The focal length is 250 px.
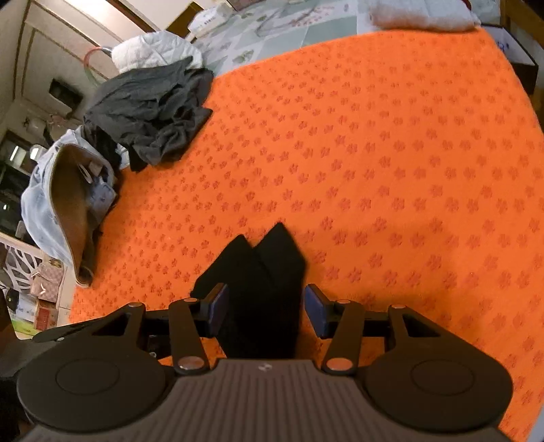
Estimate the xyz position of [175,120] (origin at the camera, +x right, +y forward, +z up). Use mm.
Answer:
(-157, 387, 187)

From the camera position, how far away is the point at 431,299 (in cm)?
14.5

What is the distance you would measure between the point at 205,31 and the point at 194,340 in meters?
0.962

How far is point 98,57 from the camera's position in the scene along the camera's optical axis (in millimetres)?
1953

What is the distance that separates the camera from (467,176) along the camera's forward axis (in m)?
0.155

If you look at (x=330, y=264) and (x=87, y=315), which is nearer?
(x=330, y=264)

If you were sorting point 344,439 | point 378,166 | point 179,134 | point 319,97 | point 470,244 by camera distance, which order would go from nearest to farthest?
1. point 344,439
2. point 470,244
3. point 378,166
4. point 319,97
5. point 179,134

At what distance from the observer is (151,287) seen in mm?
309

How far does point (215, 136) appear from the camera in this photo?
35.9cm

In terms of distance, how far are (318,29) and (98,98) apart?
49.2 cm

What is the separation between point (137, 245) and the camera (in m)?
0.364

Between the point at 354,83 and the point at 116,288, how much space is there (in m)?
0.459

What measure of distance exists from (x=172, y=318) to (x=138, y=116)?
460 mm

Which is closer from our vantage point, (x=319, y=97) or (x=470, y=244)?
(x=470, y=244)

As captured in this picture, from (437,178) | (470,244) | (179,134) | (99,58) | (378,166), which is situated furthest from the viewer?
(99,58)

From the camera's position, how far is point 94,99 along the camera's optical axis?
441 mm

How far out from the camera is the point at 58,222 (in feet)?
1.128

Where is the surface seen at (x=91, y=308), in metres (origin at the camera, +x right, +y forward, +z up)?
(-0.354, 0.401, -0.161)

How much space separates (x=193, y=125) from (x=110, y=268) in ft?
0.968

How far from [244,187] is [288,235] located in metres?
0.090

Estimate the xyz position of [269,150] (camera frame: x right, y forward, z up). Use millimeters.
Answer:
(2, 279, 89)

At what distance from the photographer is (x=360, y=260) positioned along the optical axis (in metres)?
0.185

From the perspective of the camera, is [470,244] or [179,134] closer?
[470,244]
